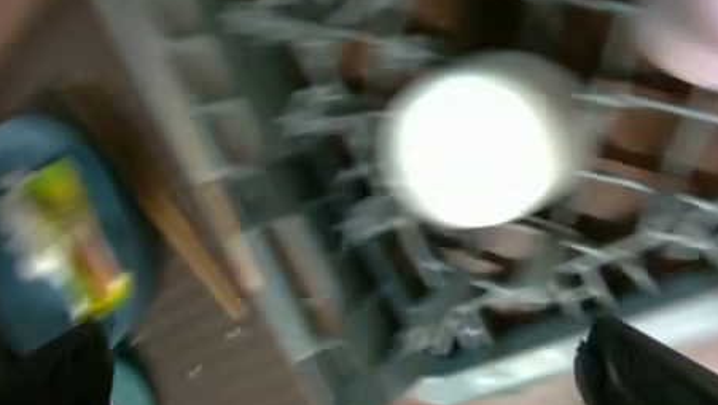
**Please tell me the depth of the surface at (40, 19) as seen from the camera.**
Its depth is about 0.404 meters.

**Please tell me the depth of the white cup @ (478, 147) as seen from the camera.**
Its depth is about 0.185 meters.

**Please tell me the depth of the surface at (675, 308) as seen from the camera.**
Its depth is about 0.237 meters.

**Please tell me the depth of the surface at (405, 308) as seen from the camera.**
Its depth is about 0.312 meters.

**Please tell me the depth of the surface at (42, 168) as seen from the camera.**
Its depth is about 0.422 meters.

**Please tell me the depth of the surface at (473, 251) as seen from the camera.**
Its depth is about 0.295 meters.

